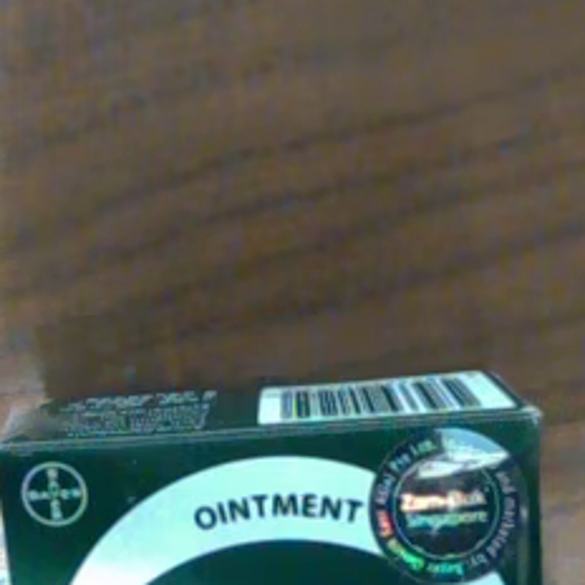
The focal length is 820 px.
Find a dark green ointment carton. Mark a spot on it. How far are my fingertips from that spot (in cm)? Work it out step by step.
Where the fingertips would meet: pixel (288, 582), depth ≈ 9.5 cm
Dark green ointment carton: pixel (273, 538), depth ≈ 9.2 cm
Forward = object depth − fingertip depth = 9.2 − 9.5 = -0.3 cm
Right of the fingertips ≈ -0.2 cm
Down from the fingertips ≈ -0.6 cm
Total distance = √(forward² + right² + down²) = √((-0.3)² + (-0.2)² + (-0.6)²) = 0.7 cm
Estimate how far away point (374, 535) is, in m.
0.092
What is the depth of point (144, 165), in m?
0.114
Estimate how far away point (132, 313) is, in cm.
11.6
